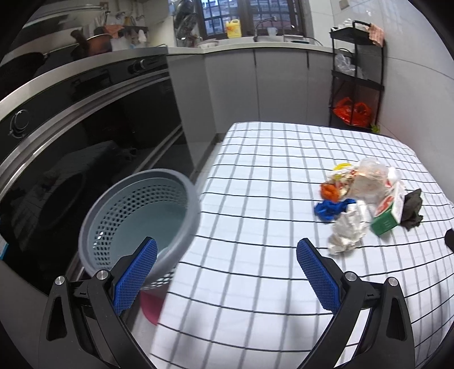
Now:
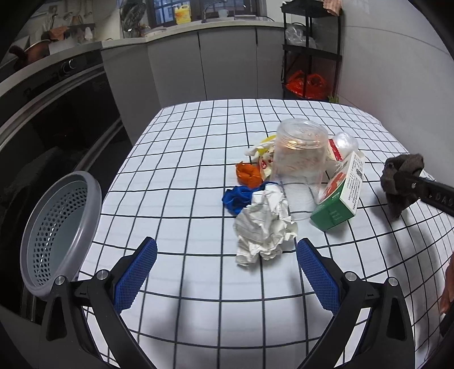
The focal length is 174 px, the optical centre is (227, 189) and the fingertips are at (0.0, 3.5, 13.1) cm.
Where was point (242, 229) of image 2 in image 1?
[339, 228]
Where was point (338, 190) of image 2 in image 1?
[389, 207]
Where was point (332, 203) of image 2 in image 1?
[386, 216]
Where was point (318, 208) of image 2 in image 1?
[376, 219]
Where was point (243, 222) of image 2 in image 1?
[342, 222]
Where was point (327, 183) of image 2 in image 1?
[379, 203]
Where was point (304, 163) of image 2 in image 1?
[367, 188]
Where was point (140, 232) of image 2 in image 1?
[250, 230]
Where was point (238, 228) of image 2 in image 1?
[337, 227]
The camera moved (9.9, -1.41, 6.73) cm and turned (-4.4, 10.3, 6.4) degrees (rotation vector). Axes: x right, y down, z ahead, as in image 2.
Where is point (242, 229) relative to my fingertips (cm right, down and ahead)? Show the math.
Same point in image 1: (339, 228)
Lens distortion: too large to triangulate
Depth ≈ 14.4 cm
Right of the camera = (x − centre x) × depth / focal length = (242 − 227) × 14.4 / 174 = 1.2 cm
Down from the camera = (y − centre y) × depth / focal length = (229 − 189) × 14.4 / 174 = 3.3 cm
From the fingertips = (right, down, depth) − fingertips = (1.2, 3.3, 14.4) − (0.0, 3.5, 13.1) = (1.2, -0.2, 1.3) cm
Between the fingers? maybe
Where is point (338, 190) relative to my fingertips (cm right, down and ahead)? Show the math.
Same point in image 1: (389, 207)
Lens distortion: large, but it mostly cancels out here
With the camera's turn undone = (389, 207) rotated by (4.4, -10.3, -6.4) degrees = (339, 178)
Parallax in y = 178 − 190 = -12 px
Pixels from centre = 178 − 189 = -11 px
Depth = (focal length × move down − pixels from centre × move ahead) / parallax = (174 × (-1.41) − (-11) × 6.73) / (-12) = (-245.34 − (-74.03)) / (-12) = -171.31 / (-12) = 14.3 cm
Right of the camera ≈ 10.7 cm
Down from the camera ≈ 0.0 cm
From the fingertips = (right, down, depth) − fingertips = (10.7, 0.0, 14.3) − (0.0, 3.5, 13.1) = (10.7, -3.5, 1.2) cm
Between the fingers? no
